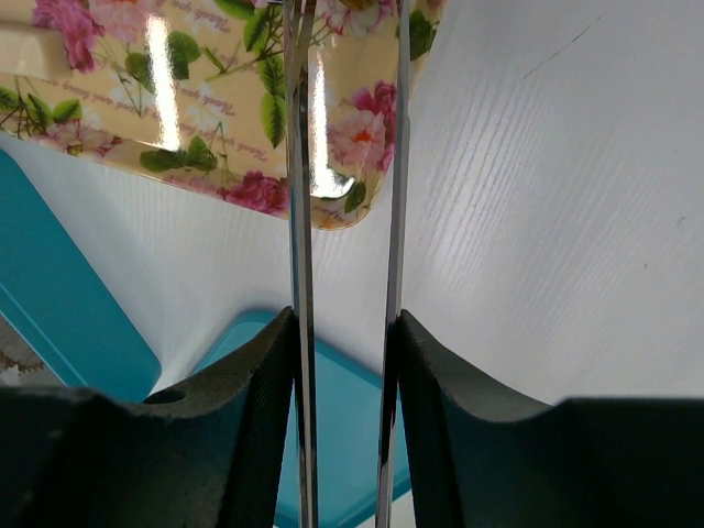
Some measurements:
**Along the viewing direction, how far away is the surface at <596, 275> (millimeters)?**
It's roughly 236 mm from the lens.

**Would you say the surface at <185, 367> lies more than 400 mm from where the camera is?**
Nope.

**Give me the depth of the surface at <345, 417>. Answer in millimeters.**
It's 306 mm away.

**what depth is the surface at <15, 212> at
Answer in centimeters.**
I'd say 22.0 cm.

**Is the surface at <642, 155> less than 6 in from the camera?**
Nope.

